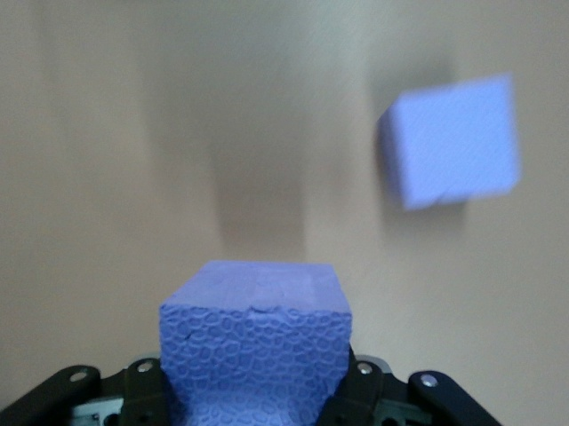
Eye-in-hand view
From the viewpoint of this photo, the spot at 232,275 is 14.2 centimetres away.
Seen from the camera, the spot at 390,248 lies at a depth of 25.6 centimetres.
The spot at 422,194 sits 19.2 centimetres from the camera.
